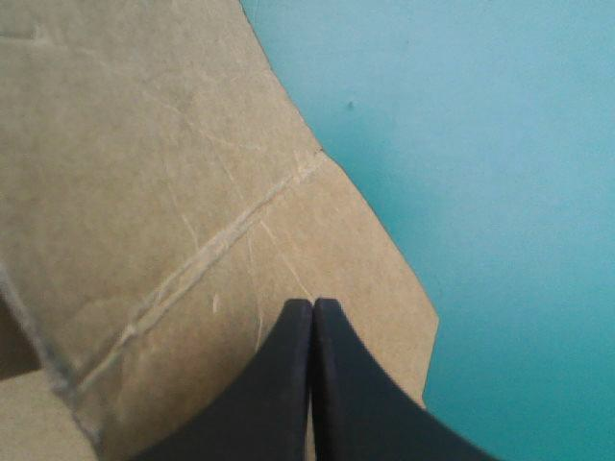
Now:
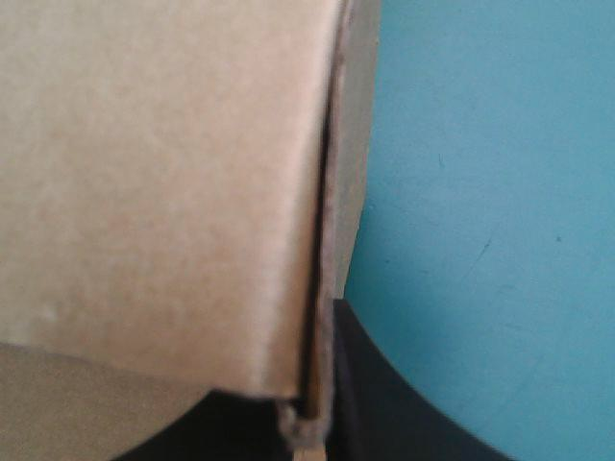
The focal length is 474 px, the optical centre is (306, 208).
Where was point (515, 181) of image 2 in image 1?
[291, 50]
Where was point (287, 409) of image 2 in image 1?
on the gripper
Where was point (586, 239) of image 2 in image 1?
[379, 101]
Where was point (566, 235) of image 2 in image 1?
[358, 102]
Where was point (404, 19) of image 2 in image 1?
out of view
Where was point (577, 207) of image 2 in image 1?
[363, 66]
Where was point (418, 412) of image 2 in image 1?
on the gripper
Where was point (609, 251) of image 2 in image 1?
[405, 107]
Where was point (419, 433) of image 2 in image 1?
on the gripper
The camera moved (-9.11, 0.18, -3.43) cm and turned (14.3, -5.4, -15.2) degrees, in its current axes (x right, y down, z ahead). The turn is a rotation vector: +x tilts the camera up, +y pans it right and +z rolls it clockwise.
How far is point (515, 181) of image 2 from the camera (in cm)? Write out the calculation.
Same point in image 1: (291, 50)
Lens distortion: small
Without the rotation = (291, 50) rotated by (-14.3, 5.4, 15.2) degrees = (360, 179)
Parallax in x = 360 − 515 = -155 px
Pixels from centre = 360 − 306 = 54 px
Depth = (focal length × move right − pixels from centre × move ahead) ÷ parallax = (474 × (-9.11) − 54 × (-3.43)) ÷ (-155) = (-4318.14 − (-185.22)) ÷ (-155) = -4132.92 ÷ (-155) = 26.7 cm
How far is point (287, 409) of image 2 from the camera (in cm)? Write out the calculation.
Same point in image 1: it moves with the camera, so can't triangulate
Estimated depth ≈ 7.2 cm
